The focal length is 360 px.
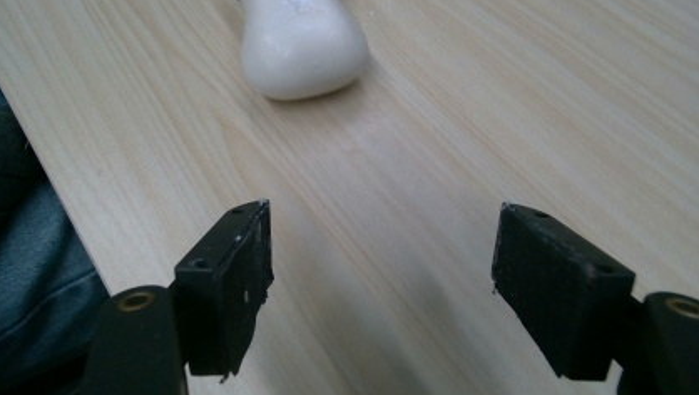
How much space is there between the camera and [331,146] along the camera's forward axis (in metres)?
0.151

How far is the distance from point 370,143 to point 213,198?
67 millimetres

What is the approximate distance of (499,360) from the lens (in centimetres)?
12.2

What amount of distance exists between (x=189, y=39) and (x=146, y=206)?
0.279ft

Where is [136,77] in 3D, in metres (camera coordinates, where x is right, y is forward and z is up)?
(-0.097, 0.163, 0.054)

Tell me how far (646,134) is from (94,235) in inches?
9.03

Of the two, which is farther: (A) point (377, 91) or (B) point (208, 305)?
(A) point (377, 91)

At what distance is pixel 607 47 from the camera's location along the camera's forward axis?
0.174 m

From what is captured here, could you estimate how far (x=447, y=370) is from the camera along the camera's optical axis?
0.120 meters

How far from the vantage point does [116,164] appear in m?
0.147

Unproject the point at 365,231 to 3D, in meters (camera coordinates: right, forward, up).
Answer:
(0.006, 0.138, -0.013)

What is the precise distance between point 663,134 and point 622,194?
0.038 m

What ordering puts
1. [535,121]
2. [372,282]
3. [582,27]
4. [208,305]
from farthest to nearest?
[582,27] → [535,121] → [372,282] → [208,305]

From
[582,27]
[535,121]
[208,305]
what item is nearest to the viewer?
[208,305]

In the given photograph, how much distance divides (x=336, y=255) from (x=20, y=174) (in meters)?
0.188

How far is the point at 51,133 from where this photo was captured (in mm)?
151

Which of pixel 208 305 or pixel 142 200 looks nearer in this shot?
pixel 208 305

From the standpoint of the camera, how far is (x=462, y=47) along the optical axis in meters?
0.172

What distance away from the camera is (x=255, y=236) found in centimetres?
8.2

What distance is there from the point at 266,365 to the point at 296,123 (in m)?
0.095

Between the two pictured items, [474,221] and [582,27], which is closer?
[474,221]

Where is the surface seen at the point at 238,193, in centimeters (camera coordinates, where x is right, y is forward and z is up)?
(-4.4, 14.2, 0.2)

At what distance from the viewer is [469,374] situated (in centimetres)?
12.0
